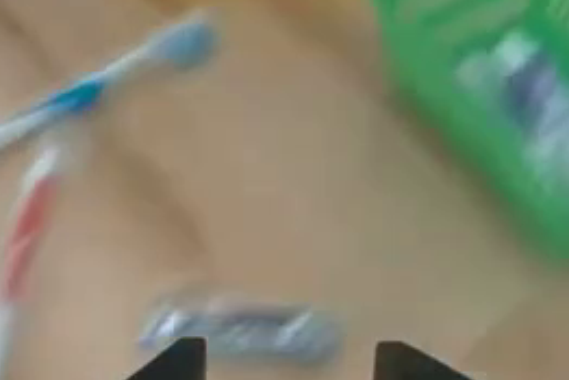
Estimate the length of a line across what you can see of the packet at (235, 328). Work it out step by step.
Actual size ~ 8.2 cm
Edge pixels: (147, 322), (340, 337)
Apparent size = sqrt((340 - 147)**2 + (337 - 322)**2) = 194 px
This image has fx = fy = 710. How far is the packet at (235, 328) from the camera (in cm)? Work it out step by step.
Depth = focal length * actual size / apparent size = 710 * 8.2 / 194 = 30.0 cm
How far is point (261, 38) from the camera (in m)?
0.393
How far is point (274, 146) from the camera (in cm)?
34.8
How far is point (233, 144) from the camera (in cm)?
35.3
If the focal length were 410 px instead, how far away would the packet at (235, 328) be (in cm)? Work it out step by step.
Depth = focal length * actual size / apparent size = 410 * 8.2 / 194 = 17.3 cm
